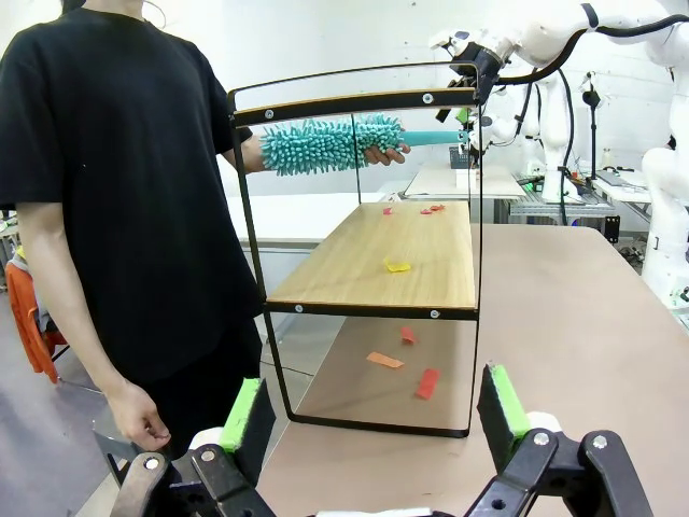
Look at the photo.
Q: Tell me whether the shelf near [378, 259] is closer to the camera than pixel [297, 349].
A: yes
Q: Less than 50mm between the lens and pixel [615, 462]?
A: no
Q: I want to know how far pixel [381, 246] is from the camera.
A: 47.9cm
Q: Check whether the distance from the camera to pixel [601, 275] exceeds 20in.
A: yes
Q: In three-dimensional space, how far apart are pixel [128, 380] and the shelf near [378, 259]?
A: 39.9cm
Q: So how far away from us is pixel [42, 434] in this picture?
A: 130.2cm
